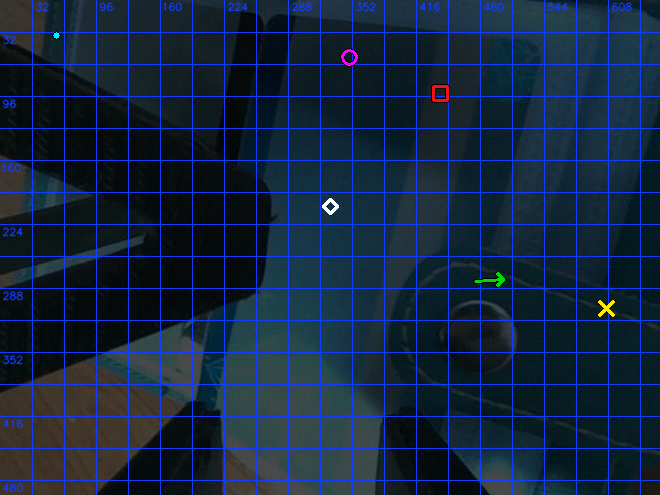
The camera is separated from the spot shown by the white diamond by 11.1 cm.
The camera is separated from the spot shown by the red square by 9.8 cm.
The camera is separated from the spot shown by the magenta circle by 10.7 cm.
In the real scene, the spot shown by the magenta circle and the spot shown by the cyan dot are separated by 9.7 cm, point to point.
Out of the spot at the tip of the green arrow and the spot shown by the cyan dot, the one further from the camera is the spot shown by the cyan dot.
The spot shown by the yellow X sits 8.3 cm from the camera.
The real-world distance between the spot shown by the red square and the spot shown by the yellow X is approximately 4.0 cm.
